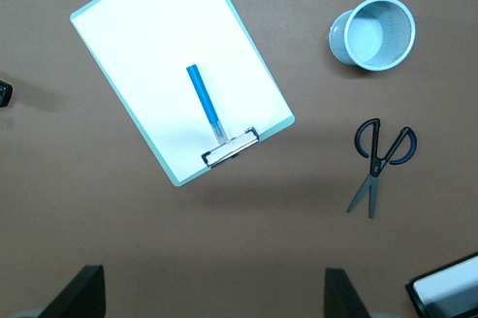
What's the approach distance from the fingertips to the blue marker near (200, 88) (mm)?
About 412 mm.

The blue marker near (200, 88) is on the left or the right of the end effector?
Left.

